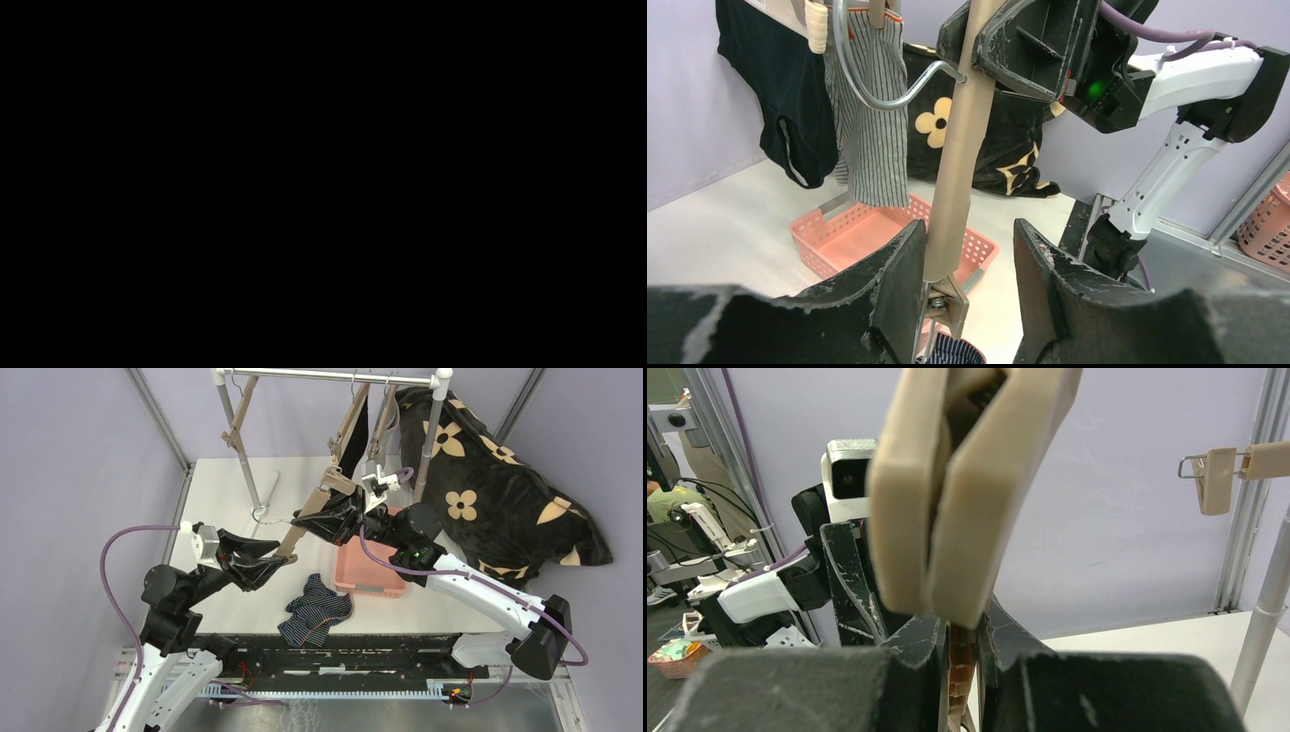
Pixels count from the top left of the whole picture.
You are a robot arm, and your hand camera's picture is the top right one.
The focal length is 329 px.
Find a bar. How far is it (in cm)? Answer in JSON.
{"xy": [958, 152], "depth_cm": 14.7}
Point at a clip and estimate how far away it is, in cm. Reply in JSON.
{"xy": [948, 303], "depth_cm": 16.8}
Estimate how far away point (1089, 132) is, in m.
0.830
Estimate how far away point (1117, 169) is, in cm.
84.7
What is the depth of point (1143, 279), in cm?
66.9
